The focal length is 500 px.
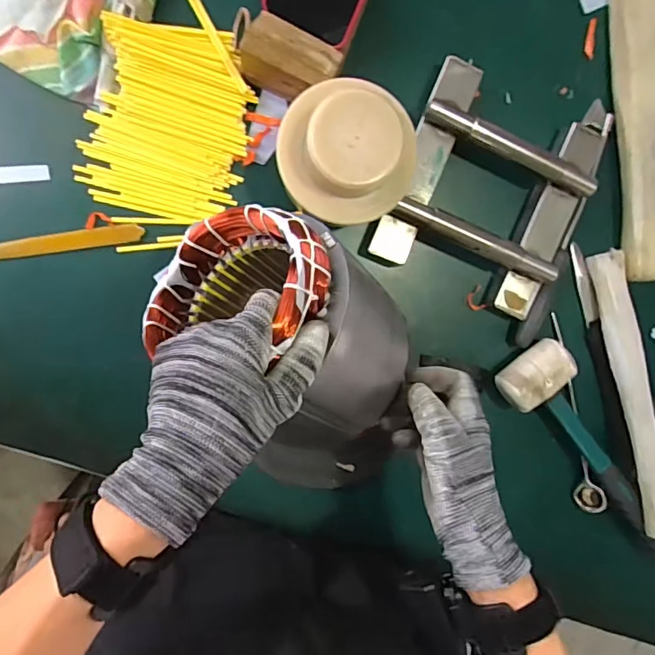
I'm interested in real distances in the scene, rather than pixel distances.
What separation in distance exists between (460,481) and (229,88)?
38.5 cm

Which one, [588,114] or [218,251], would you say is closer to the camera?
[218,251]

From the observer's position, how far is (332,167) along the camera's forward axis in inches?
14.38

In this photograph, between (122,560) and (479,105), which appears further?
(479,105)

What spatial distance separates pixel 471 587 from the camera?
0.332 metres

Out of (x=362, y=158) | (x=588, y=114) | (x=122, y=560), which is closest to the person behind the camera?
(x=122, y=560)

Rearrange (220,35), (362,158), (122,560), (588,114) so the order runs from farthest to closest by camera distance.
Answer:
(588,114)
(220,35)
(362,158)
(122,560)

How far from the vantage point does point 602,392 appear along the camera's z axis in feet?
1.749

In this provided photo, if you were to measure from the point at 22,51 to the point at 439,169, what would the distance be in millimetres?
383

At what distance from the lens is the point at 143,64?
1.456ft

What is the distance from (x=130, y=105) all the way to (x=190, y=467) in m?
0.352

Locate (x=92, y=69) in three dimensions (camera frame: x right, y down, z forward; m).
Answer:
(-0.208, -0.228, 0.443)

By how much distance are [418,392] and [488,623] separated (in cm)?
15.6

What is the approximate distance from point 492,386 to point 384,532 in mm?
185

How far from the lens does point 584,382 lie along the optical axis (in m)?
0.545

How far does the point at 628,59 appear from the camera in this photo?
18.86 inches

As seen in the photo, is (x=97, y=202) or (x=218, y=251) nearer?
(x=218, y=251)

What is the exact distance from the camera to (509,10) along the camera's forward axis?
1.608ft

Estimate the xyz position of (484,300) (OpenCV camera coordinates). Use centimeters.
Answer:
(16.2, -2.7, 51.7)

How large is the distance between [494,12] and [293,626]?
0.563 metres

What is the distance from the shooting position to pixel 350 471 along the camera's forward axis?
50.8cm

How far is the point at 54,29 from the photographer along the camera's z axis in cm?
42.7

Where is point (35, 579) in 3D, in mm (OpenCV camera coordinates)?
(-144, 125, 248)
